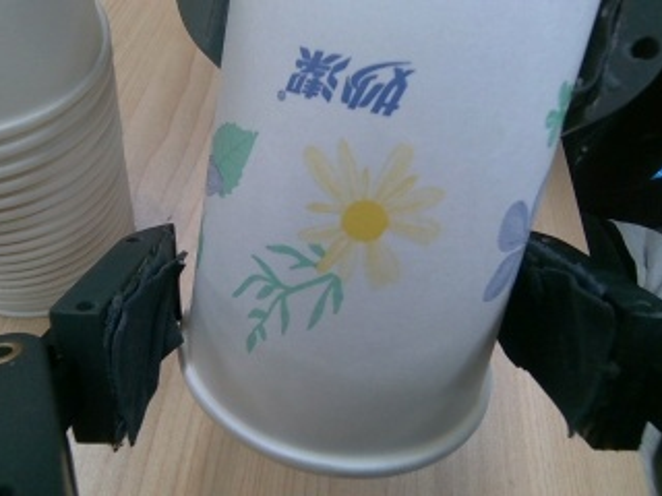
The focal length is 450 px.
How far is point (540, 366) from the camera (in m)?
0.086
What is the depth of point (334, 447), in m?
0.074
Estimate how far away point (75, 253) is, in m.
0.148
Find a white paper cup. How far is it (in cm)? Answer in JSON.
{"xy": [394, 100], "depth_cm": 5.6}
